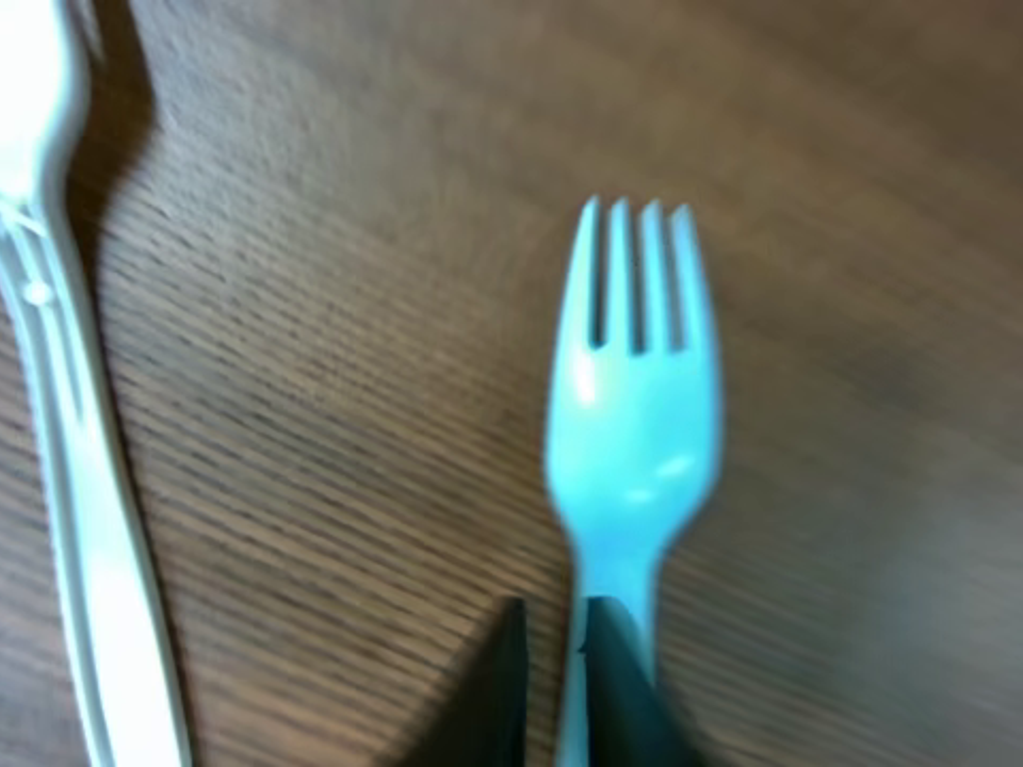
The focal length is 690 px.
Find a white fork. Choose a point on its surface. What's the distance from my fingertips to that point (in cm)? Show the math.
Where the fingertips would meet: at (554, 630), depth ~ 9.5 cm
White fork: at (634, 418), depth ~ 10.7 cm
Ahead = object depth - fingertip depth = 10.7 - 9.5 = 1.2 cm
Right of the fingertips ~ 1.2 cm
Down from the fingertips ~ -2.9 cm
Straight-line distance = sqrt(ahead**2 + right**2 + down**2) = sqrt(1.2**2 + 1.2**2 + (-2.9)**2) = 3.4 cm
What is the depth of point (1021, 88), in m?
0.120
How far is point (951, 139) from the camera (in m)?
0.119
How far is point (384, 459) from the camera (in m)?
0.109
